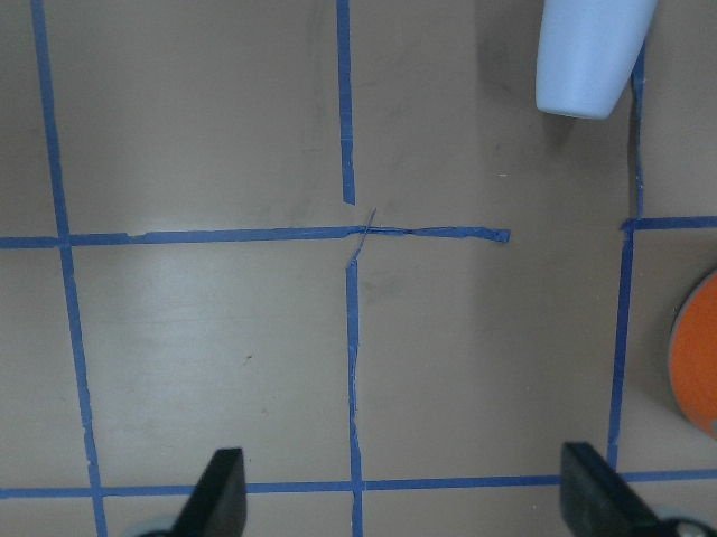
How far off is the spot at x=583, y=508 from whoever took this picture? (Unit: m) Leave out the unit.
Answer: 0.131
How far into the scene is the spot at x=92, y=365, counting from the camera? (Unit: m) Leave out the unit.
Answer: 0.462
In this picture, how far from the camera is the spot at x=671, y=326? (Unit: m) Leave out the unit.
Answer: 0.459
